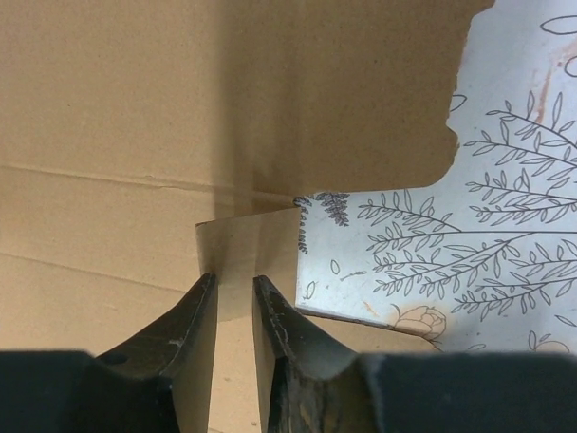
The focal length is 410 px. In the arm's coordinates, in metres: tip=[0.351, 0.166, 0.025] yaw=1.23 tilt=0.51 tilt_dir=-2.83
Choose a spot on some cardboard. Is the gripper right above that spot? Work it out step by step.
Cardboard: pixel (127, 121)
Where the gripper would land: (240, 272)
Gap right in the picture ≈ -0.049 m
Gap up in the picture ≈ 0.052 m
Picture right, in the arm's axes = (cos(yaw), sin(yaw)) = (cos(1.23), sin(1.23)) = (0.334, 0.942)
Picture up, in the arm's axes = (-sin(yaw), cos(yaw)) = (-0.942, 0.334)
Move = gap right * picture right + gap up * picture up = -0.049 * (0.334, 0.942) + 0.052 * (-0.942, 0.334) = (-0.065, -0.029) m
Target = tip + move = (0.351, 0.166) + (-0.065, -0.029) = (0.286, 0.137) m
Distance to move = sqrt((-0.065)^2 + (-0.029)^2) = 0.071 m
Lined up (within 0.02 m)? 0.071 >= 0.02, so no
